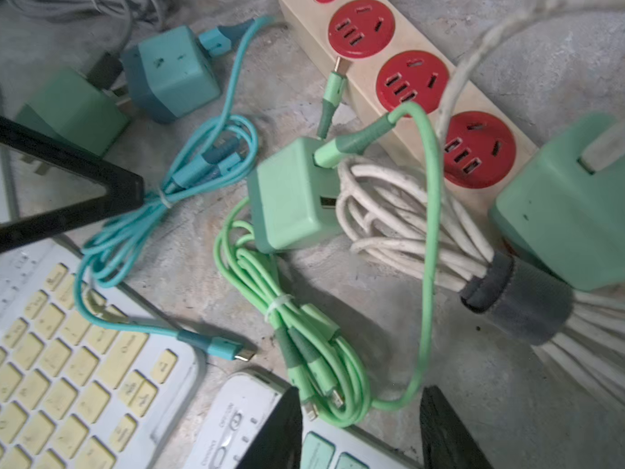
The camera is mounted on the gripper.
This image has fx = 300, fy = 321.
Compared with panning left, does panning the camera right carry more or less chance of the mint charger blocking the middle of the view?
more
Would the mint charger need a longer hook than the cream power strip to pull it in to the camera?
no
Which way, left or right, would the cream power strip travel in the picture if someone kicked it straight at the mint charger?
right
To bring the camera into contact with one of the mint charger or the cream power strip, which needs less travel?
the mint charger
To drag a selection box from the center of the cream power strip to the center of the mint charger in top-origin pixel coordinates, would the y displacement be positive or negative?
positive
